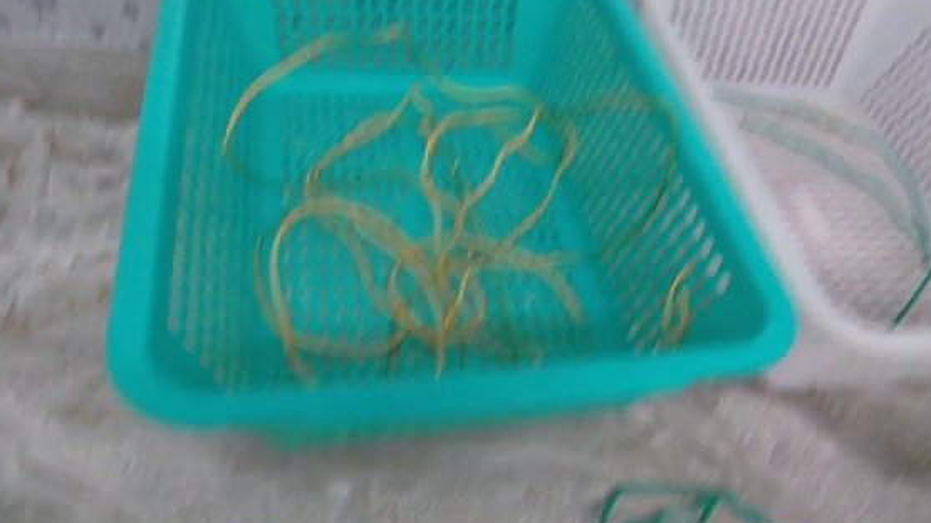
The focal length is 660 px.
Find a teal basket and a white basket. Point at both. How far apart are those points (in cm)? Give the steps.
Teal basket: pixel (522, 7), depth ≈ 46.5 cm
White basket: pixel (884, 49), depth ≈ 52.2 cm
Offset in the image plane ≈ 29.2 cm
Depth offset = 52.2 - 46.5 = 5.7 cm
Straight-line distance = √(offset in the image plane² + depth offset²) = √(29.2² + 5.7²) = 29.8 cm
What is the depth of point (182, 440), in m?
0.309
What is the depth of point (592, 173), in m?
0.412
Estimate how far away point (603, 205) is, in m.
0.399
